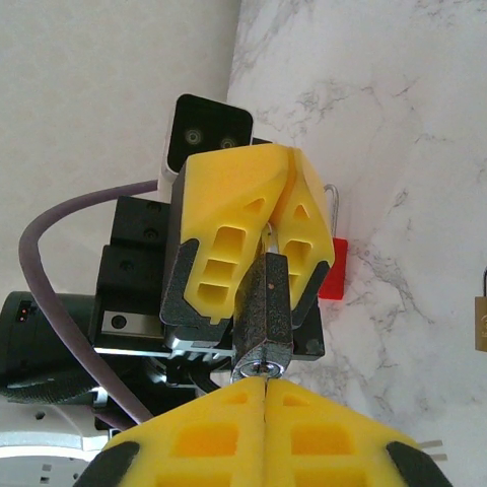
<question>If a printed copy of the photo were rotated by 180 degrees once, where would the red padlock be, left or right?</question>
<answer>Left</answer>
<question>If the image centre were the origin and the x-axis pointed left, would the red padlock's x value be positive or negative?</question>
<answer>Negative</answer>
